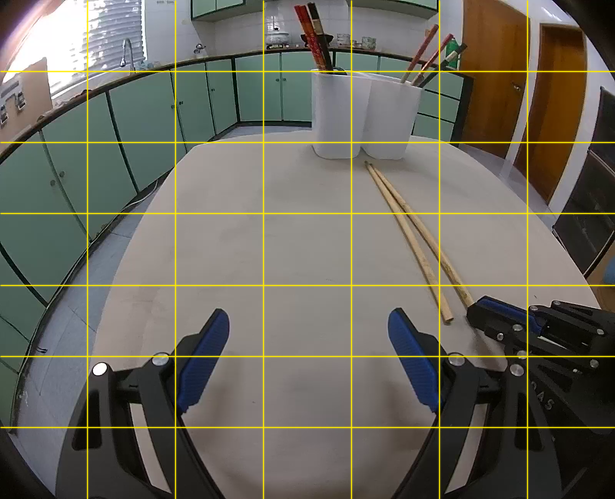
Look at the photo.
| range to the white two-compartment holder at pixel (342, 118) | 26.1 centimetres. |
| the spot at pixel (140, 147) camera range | 101.4 centimetres. |
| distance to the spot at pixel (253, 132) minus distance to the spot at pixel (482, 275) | 170.7 centimetres. |
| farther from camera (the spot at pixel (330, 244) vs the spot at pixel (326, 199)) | The spot at pixel (326, 199). |
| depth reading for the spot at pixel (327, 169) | 28.6 centimetres. |
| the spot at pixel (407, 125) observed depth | 27.4 centimetres. |
